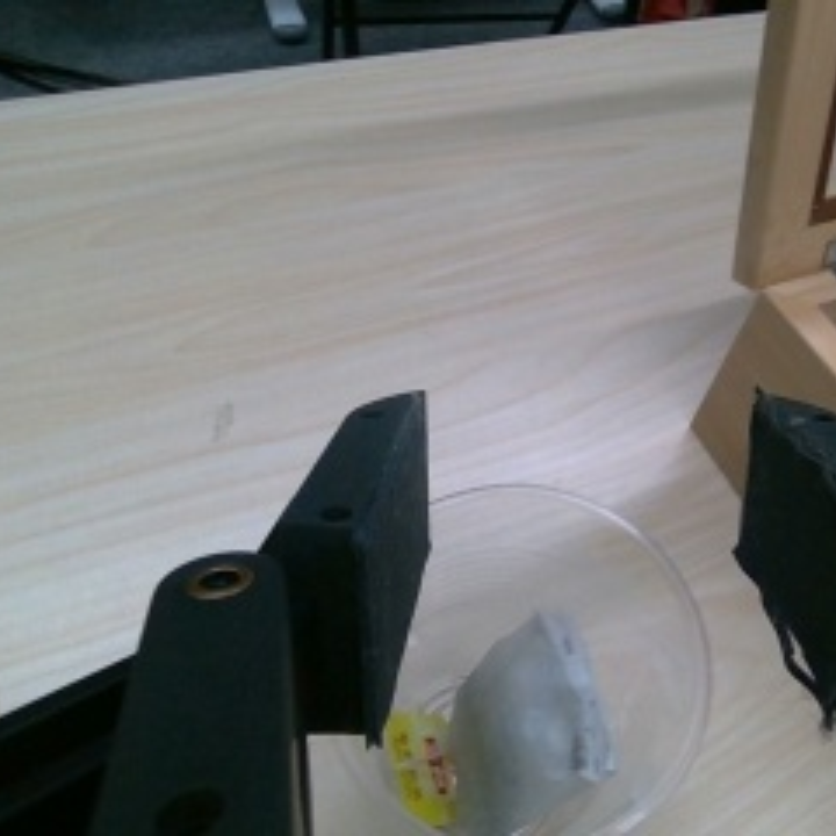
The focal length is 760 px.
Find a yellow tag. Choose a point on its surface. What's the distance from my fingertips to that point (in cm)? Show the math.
Where the fingertips would meet: at (590, 468), depth: about 11.4 cm
Yellow tag: at (416, 733), depth: about 19.6 cm
Forward = object depth - fingertip depth = 19.6 - 11.4 = 8.2 cm
Right of the fingertips: about -3.8 cm
Down from the fingertips: about 7.4 cm
Straight-line distance = sqrt(forward^2 + right^2 + down^2) = sqrt(8.2^2 + (-3.8)^2 + 7.4^2) = 11.7 cm
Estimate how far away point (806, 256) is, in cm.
23.9
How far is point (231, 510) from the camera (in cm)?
25.0
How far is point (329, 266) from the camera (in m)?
0.323
